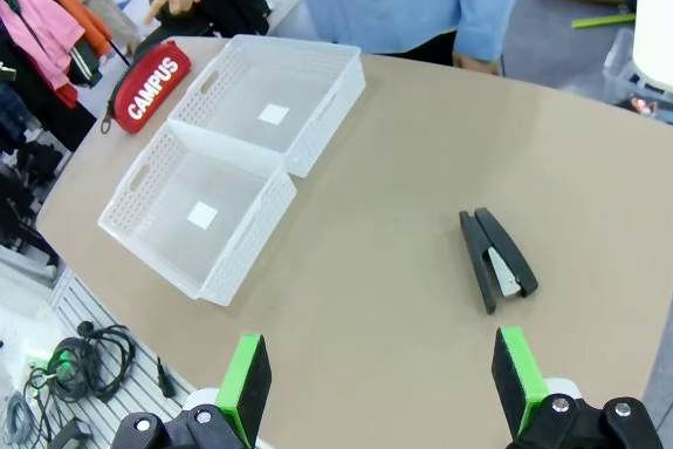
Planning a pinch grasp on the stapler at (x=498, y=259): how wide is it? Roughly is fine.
approximately 2 in
